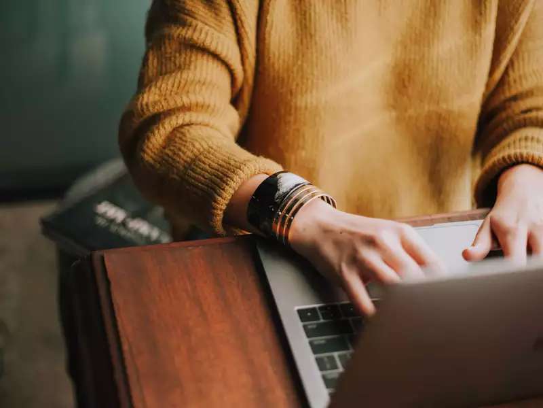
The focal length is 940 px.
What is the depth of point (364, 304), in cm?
87.1
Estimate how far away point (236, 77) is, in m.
1.109
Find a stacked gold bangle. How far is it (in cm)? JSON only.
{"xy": [294, 209], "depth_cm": 94.9}
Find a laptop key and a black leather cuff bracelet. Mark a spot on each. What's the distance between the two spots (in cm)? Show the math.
Laptop key: pixel (327, 328), depth ≈ 86.3 cm
Black leather cuff bracelet: pixel (271, 199), depth ≈ 95.7 cm
Difference across the image ≈ 12.9 cm
Depth difference = 95.7 − 86.3 = 9.4 cm
Total distance = √(difference across the image² + depth difference²) = √(12.9² + 9.4²) = 16.0 cm
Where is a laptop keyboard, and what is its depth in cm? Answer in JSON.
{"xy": [331, 336], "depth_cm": 85.6}
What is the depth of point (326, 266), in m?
0.908
